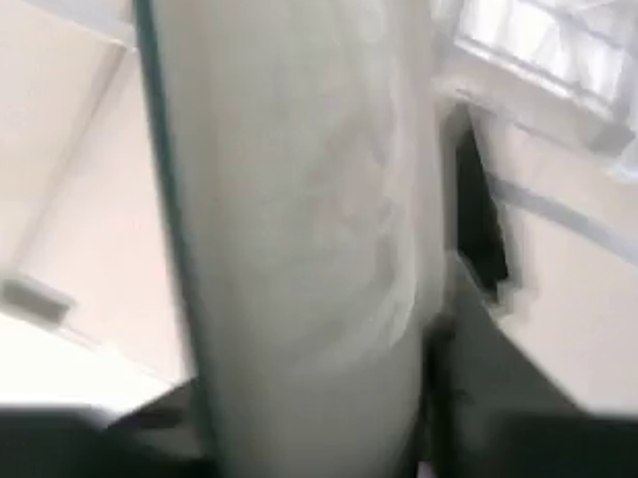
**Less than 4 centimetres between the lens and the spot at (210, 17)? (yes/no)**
No.

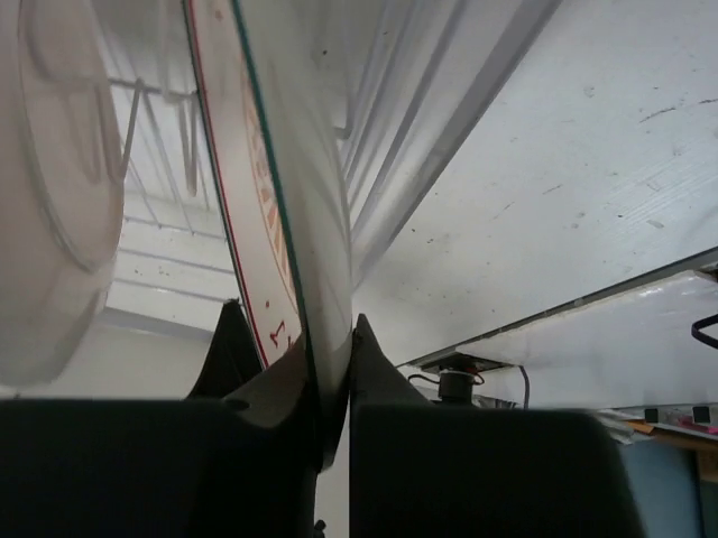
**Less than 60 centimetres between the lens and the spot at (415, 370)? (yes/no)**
No.

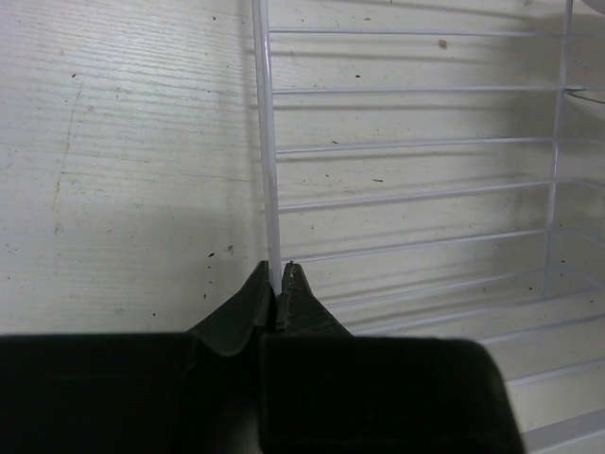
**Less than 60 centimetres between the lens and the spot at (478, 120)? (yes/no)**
Yes.

